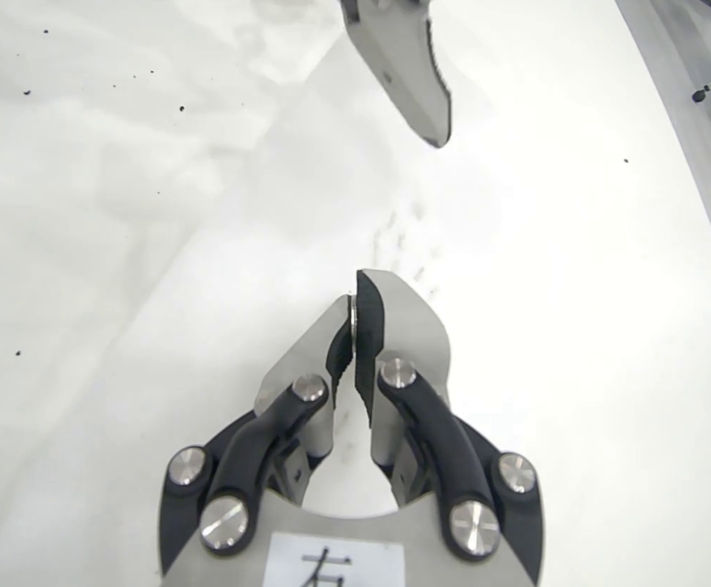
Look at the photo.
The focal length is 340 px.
Query: Camera distance of the surface at <88, 3>?
Result: That's 18.6 cm.
Query: How far into the scene is the surface at <573, 520>, counting from the camera?
Result: Estimated at 19.2 cm.
Query: Work out which of the surface at <70, 524> and the surface at <624, 585> is closer to the camera.
Result: The surface at <70, 524> is in front.
Query: Depth estimate for the surface at <546, 386>, please.
Result: 20.7 cm from the camera.
Query: distance camera the surface at <656, 566>
Result: The depth is 20.2 cm.
Query: Check whether the distance from the camera to the surface at <89, 309> is below 9 cm.
Result: Nope.
Query: What is the direct line distance between the surface at <70, 524> and the surface at <88, 3>?
Result: I get 29.1 cm.
